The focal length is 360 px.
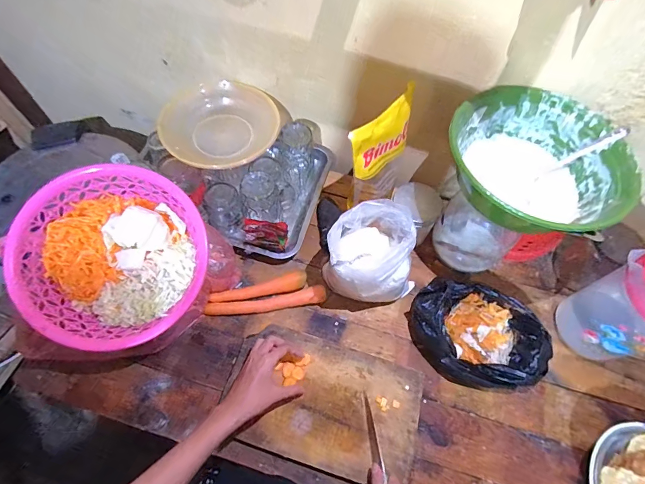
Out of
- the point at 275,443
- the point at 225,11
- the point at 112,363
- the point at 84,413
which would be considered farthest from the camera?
the point at 84,413

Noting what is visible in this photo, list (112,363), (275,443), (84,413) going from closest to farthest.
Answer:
1. (275,443)
2. (112,363)
3. (84,413)

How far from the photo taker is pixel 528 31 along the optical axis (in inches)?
19.89

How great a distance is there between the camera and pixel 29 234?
0.516 meters

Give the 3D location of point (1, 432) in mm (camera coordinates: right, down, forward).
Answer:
(-1032, 612, 1163)

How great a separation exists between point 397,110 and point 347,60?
15.0cm

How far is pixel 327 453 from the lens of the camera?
53.4 centimetres

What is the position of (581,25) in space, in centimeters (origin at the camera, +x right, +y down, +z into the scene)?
(34.2, -28.7, 47.9)

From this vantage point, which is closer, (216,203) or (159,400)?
(159,400)

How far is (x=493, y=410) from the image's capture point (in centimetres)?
59.2

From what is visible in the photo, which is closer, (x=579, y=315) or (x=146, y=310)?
(x=146, y=310)

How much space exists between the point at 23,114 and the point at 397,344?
135.8 centimetres

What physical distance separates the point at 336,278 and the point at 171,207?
312 mm

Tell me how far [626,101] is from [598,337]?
1.184ft

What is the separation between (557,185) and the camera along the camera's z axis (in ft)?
1.792

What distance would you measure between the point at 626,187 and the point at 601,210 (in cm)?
3.9

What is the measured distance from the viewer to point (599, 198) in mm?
508

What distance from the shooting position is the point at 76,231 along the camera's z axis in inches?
21.45

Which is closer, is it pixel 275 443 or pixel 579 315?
pixel 275 443

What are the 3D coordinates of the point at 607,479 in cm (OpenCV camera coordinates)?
(40.3, 33.5, 51.0)

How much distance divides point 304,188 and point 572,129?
0.462 meters

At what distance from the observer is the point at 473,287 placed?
654 mm

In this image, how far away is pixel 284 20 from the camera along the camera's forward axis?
60.5cm
